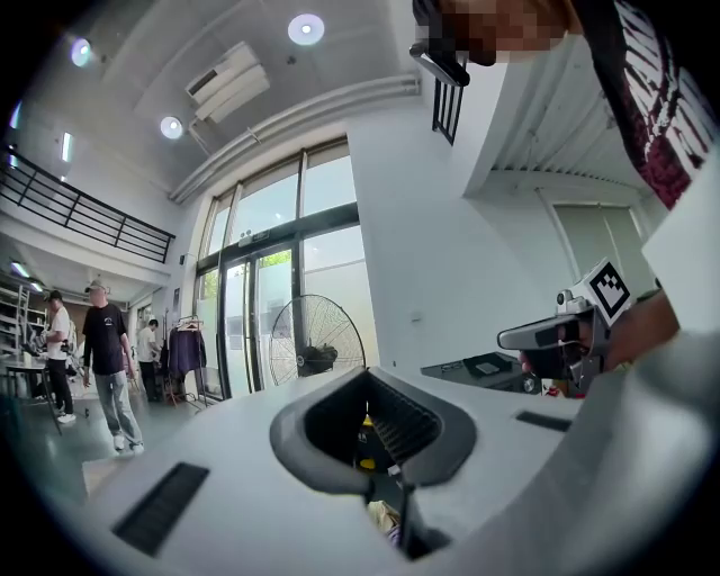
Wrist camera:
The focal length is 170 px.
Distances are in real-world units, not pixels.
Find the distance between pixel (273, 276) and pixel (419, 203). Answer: About 2.05m
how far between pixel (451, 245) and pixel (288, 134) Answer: About 3.39m
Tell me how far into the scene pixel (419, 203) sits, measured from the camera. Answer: About 1.64m
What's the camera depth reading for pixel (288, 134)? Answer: About 2.38m
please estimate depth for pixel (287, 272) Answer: About 2.17m
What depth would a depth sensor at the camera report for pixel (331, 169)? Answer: About 2.43m
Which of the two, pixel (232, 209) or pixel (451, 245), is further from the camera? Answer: Pixel (232, 209)
